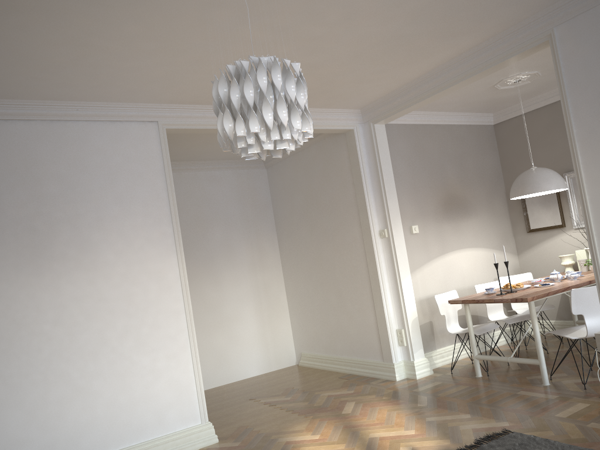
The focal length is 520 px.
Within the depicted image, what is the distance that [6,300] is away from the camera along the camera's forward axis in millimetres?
3593

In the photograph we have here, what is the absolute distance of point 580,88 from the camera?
3.54 metres

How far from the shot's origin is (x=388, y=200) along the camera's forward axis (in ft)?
17.5

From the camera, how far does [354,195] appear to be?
5.54 metres

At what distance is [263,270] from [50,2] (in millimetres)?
4653

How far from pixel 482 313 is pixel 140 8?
4917 mm

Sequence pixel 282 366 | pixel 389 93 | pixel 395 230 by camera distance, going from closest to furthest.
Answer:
pixel 389 93, pixel 395 230, pixel 282 366

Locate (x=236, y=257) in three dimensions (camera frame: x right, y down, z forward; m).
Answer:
(-0.82, 0.31, 6.69)

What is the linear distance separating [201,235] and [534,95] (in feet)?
14.0

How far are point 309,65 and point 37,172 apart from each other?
2167 millimetres

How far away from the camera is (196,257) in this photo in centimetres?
641

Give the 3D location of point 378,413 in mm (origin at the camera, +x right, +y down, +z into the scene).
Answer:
(641, 1480, 4256)

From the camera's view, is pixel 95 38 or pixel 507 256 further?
pixel 507 256

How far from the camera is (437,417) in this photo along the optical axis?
3941 millimetres

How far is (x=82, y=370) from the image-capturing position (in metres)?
3.78

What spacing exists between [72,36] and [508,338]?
548 centimetres

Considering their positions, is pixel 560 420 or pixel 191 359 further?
pixel 191 359

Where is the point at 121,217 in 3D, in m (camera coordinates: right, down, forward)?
(-1.40, -0.12, 4.07)

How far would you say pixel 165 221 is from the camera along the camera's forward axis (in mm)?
4250

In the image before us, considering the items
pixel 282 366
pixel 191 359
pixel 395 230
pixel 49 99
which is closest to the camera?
pixel 49 99

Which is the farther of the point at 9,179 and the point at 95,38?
the point at 9,179

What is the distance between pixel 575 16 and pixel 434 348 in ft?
11.3

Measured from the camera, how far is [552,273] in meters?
5.04
